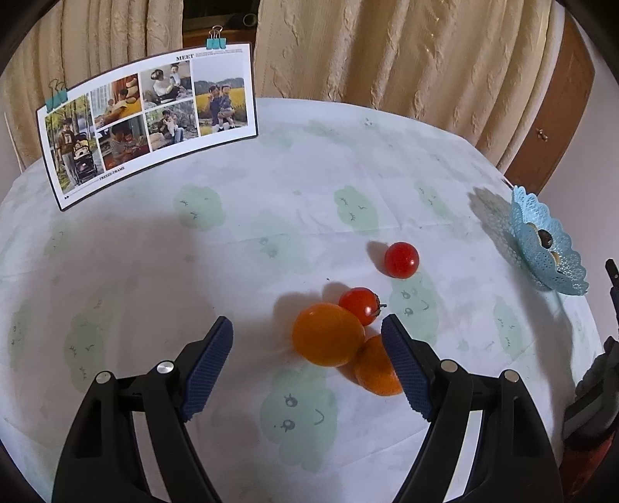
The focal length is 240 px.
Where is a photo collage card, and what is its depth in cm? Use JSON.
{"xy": [147, 116], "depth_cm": 19.6}
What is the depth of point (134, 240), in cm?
16.8
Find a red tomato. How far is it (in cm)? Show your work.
Pixel: (361, 306)
Endpoints: (346, 291), (377, 316)
Size in the image = √((377 − 346)² + (316 − 291)²) = 40 px
True size ≈ 2.6 cm
Distance = focal length × true size ÷ size in the image = 240 × 2.6 ÷ 40 = 15.6 cm
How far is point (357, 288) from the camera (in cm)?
15.4
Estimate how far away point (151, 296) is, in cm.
14.4
